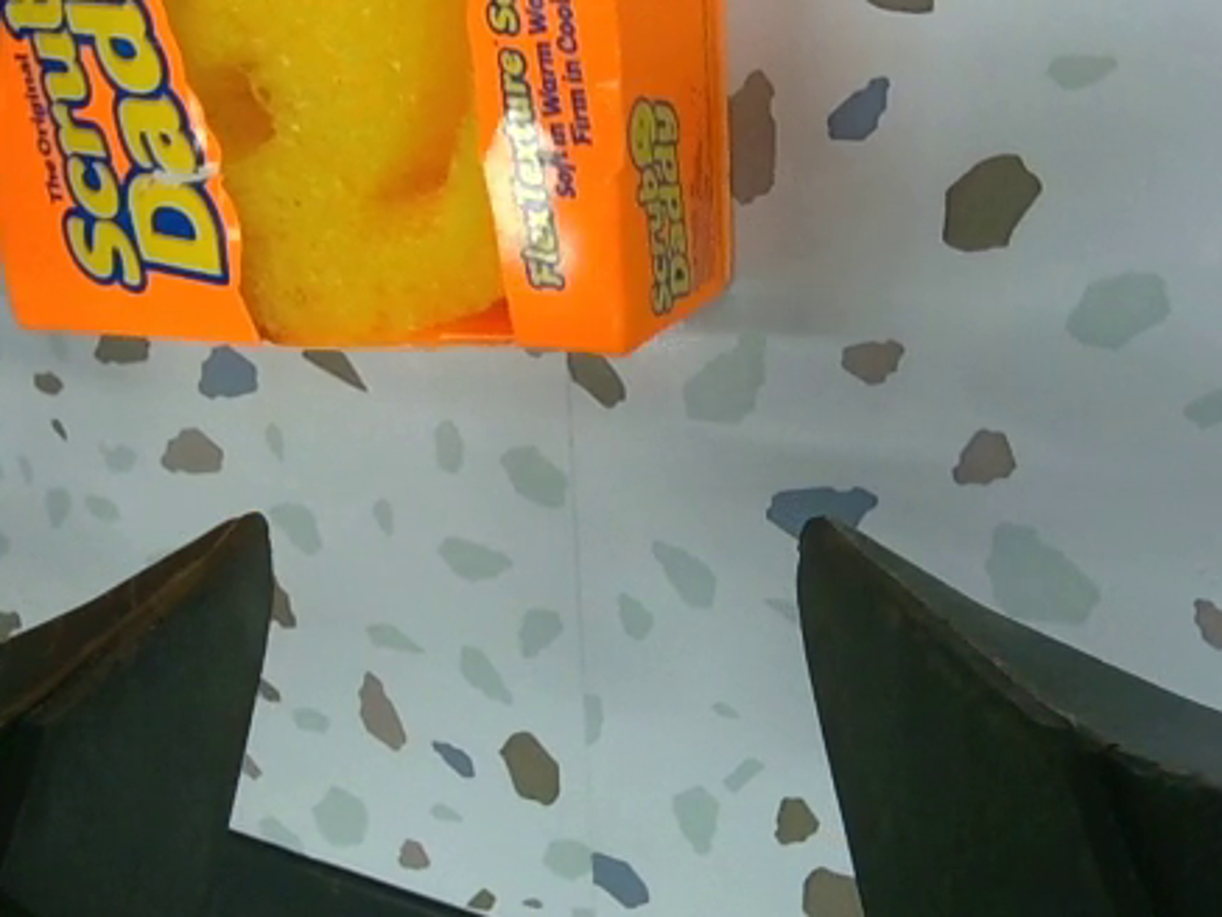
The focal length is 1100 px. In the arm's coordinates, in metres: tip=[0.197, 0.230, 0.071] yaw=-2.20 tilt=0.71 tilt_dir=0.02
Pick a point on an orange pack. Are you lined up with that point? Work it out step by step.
Orange pack: at (236, 132)
Spot straight below the gripper: (692, 416)
Error right in the image ≈ -0.062 m
Error up in the image ≈ 0.051 m
Image right, in the arm's axes = (cos(yaw), sin(yaw)) = (cos(-2.20), sin(-2.20)) = (-0.589, -0.808)
Image up, in the arm's axes = (-sin(yaw), cos(yaw)) = (0.808, -0.589)
Move = error right × image right + error up × image up = -0.062 × (-0.589, -0.808) + 0.051 × (0.808, -0.589) = (0.078, 0.020) m
Target = tip + move = (0.197, 0.230) + (0.078, 0.020) = (0.275, 0.250) m
Distance to move = √(0.078² + 0.020²) = 0.081 m
Lined up (within 0.02 m)? 0.081 ≥ 0.02, so no
